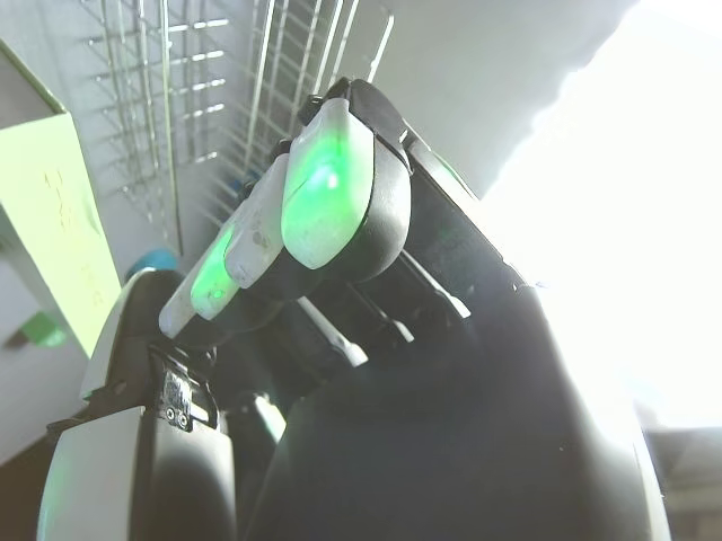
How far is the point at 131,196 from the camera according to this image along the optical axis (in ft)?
1.193

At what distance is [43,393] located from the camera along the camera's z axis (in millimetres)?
530

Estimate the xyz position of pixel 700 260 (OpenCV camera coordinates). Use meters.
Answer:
(0.401, -0.025, 0.455)

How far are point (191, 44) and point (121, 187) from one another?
150 mm

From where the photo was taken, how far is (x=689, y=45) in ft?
0.984

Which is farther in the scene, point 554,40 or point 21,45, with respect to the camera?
point 554,40

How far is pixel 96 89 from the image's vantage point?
26.7 centimetres

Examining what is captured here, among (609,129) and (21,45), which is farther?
(609,129)

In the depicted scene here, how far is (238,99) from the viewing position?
14.66 inches

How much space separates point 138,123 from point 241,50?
0.114 m

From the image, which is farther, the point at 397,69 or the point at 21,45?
the point at 397,69

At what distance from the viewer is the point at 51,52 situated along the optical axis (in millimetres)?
228

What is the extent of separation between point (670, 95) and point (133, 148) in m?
0.491

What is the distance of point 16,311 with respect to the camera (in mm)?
373

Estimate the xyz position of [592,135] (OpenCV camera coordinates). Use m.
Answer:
(0.219, -0.151, 0.379)

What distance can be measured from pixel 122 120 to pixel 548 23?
373 millimetres

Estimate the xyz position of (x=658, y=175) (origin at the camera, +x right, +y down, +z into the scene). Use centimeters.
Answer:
(29.7, -11.4, 39.0)

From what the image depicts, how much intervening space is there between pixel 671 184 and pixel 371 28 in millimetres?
357

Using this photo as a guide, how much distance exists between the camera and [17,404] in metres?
0.504

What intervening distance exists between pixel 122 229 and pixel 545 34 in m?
0.460

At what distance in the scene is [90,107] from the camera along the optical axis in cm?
27.4
